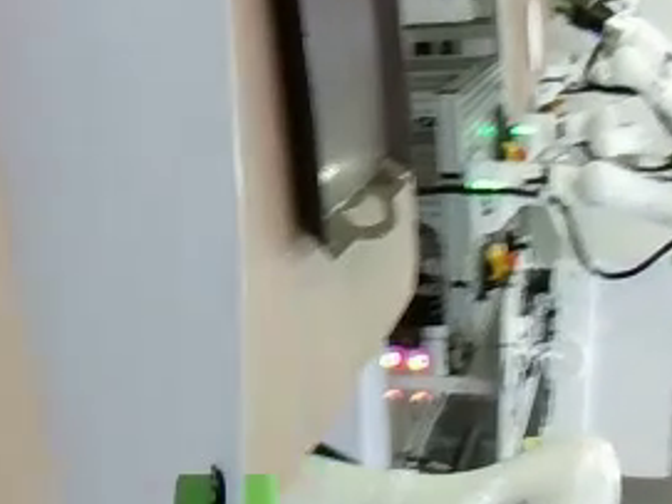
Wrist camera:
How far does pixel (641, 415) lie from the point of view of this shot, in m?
2.27
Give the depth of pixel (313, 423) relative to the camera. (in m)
0.73
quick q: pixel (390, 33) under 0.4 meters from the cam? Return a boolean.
False
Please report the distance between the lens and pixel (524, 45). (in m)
2.36
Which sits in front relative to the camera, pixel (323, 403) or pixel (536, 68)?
pixel (323, 403)
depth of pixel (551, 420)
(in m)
2.42
